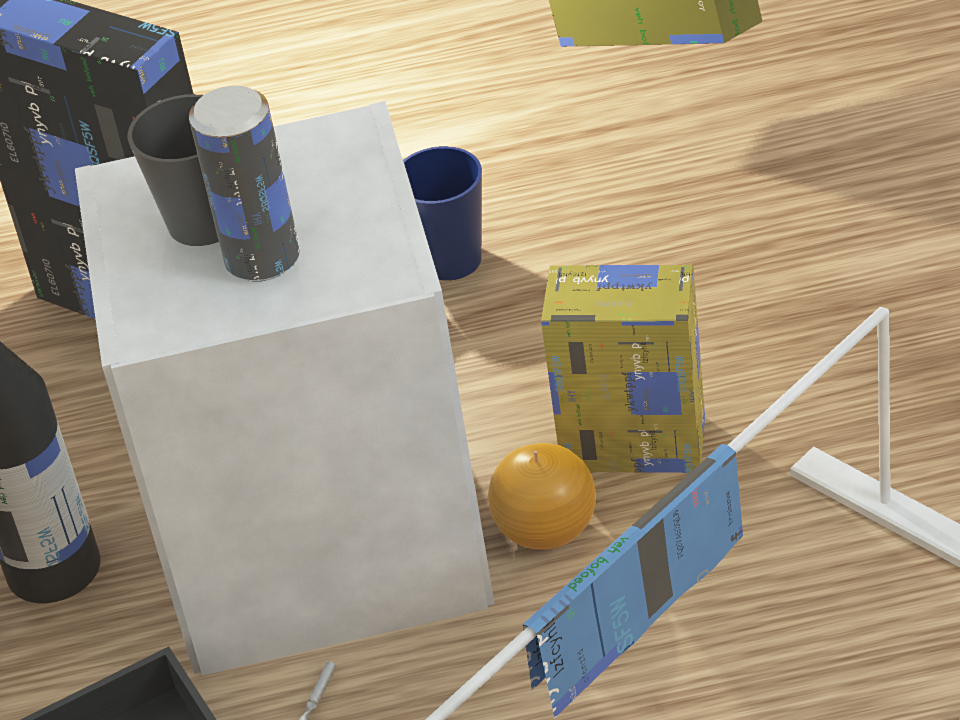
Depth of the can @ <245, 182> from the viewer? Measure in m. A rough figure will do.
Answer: 1.7
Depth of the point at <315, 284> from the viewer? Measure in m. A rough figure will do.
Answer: 1.7
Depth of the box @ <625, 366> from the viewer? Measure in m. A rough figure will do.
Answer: 1.9
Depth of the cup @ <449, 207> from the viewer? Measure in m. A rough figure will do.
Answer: 2.1
